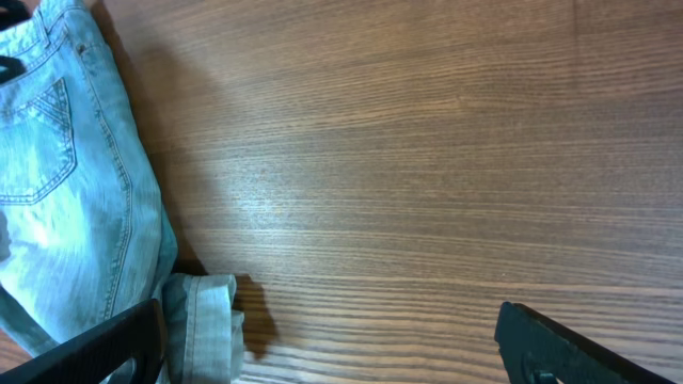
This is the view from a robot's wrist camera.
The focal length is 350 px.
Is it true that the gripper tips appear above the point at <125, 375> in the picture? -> yes
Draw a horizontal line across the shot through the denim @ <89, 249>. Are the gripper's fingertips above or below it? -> below
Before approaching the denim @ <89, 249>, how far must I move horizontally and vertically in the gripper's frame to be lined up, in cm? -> left by 21.8 cm; down by 9.9 cm
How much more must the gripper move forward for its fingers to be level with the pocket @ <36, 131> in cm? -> 28.5 cm
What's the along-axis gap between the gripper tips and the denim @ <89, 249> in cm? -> 17.7 cm
